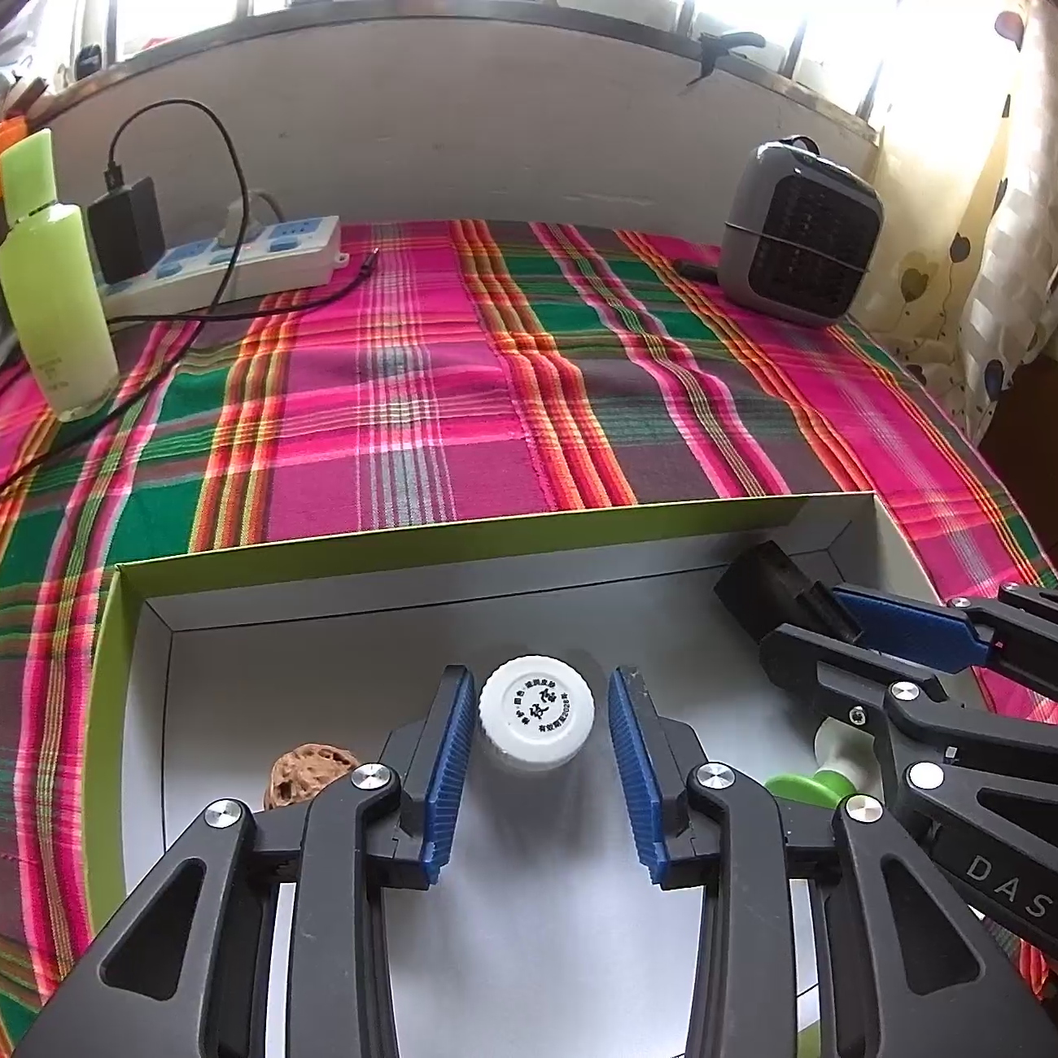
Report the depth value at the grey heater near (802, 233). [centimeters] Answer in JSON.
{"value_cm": 25.4}
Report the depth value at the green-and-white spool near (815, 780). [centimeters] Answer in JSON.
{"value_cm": 9.7}
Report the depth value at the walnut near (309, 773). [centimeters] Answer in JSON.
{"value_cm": 8.9}
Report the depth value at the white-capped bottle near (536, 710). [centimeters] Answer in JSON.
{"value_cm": 10.9}
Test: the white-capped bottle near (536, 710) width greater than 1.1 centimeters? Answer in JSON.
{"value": true}
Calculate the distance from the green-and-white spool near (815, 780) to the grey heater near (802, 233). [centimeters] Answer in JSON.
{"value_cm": 33.2}
